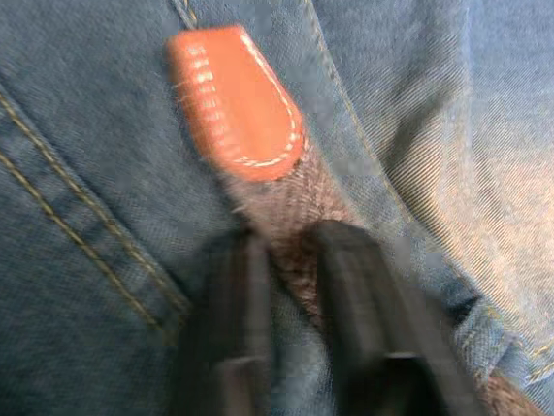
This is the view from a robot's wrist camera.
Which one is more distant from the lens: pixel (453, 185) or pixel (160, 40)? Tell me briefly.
Looking at pixel (453, 185) and pixel (160, 40), the one further back is pixel (453, 185).
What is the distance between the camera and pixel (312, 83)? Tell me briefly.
The estimated depth of pixel (312, 83) from the camera is 10.8 cm.
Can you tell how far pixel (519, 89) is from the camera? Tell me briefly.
The distance from the camera to pixel (519, 89) is 13.6 cm.
